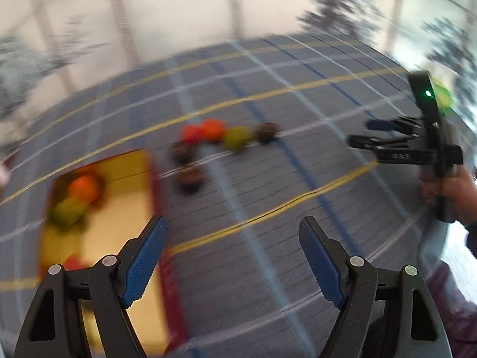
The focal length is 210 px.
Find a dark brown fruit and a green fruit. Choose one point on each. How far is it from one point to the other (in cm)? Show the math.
Dark brown fruit: at (265, 132), depth ≈ 29.0 cm
Green fruit: at (237, 136), depth ≈ 27.8 cm
Offset across the image ≈ 4.1 cm
Depth offset = 29.0 − 27.8 = 1.2 cm
Distance = √(offset across the image² + depth offset²) = √(4.1² + 1.2²) = 4.3 cm
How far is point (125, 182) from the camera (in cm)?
27.8
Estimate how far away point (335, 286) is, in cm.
6.2
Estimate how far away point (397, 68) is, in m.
0.487
